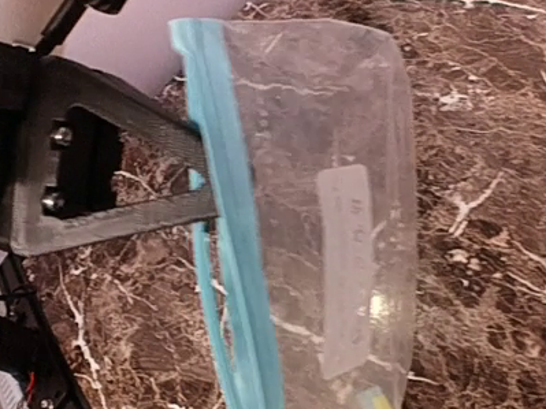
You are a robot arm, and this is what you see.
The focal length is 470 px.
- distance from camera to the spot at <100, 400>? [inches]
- I'd estimate 16.8 inches.
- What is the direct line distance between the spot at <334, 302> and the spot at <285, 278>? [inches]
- That's roughly 1.0 inches.
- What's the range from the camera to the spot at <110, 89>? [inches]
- Its depth is about 5.5 inches.
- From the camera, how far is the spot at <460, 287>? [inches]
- Somewhere near 12.7 inches.
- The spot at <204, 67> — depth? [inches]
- Close to 5.5 inches.
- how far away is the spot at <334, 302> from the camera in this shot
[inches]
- Roughly 6.5 inches from the viewpoint.
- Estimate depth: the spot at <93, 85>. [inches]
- Depth: 5.4 inches.
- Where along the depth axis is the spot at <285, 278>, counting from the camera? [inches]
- Approximately 5.9 inches.
